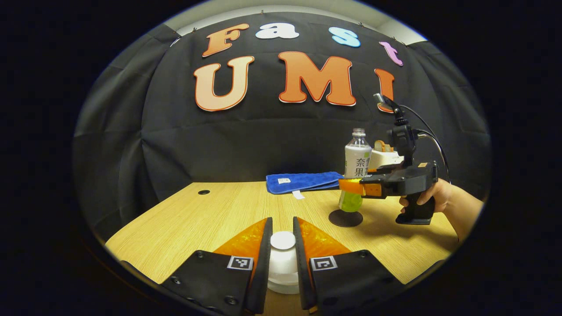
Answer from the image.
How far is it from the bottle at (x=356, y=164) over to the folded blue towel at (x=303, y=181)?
approximately 34.7 centimetres
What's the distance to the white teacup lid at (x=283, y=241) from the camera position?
approximately 10.3 centimetres
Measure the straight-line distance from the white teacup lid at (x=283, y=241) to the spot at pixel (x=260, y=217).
approximately 30.1 centimetres
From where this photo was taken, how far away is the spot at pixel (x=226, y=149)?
approximately 64.1 centimetres
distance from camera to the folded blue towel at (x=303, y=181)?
approximately 58.8 centimetres
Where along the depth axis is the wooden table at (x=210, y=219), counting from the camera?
approximately 34.9 centimetres
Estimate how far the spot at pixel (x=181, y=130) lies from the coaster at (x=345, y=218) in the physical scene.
approximately 79.9 centimetres
